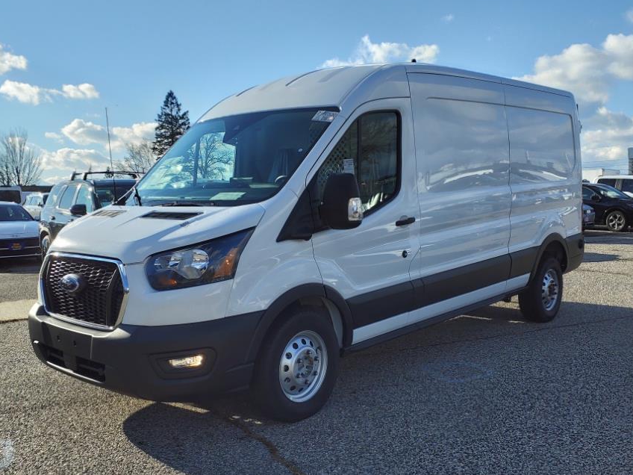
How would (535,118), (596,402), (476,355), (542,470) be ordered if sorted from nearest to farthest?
(542,470)
(596,402)
(476,355)
(535,118)

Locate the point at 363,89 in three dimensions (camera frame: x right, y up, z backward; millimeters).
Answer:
(362, 1132, -4827)

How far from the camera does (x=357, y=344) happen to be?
4781mm

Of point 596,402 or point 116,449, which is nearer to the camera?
point 116,449

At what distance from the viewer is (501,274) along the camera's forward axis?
6.43m

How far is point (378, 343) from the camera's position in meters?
5.01

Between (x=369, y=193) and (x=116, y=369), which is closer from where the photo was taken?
(x=116, y=369)

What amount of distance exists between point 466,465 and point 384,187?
218 cm

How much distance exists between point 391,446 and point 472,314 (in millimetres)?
4349

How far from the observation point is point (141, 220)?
4240 mm

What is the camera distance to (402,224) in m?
5.03

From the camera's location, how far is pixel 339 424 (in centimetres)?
427

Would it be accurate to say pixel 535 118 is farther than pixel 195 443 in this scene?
Yes

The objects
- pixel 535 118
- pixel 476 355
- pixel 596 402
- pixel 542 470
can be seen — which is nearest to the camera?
pixel 542 470

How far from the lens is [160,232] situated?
388 cm

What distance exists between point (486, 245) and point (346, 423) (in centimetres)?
269

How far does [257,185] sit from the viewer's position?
440cm

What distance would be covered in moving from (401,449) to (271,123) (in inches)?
102

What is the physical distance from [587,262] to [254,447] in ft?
35.3

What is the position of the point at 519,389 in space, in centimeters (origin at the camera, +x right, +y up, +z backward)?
(161, -120, -495)

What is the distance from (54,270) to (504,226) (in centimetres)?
430

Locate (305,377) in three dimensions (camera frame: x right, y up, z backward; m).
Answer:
(-0.08, -0.98, -4.39)

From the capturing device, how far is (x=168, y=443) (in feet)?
13.2
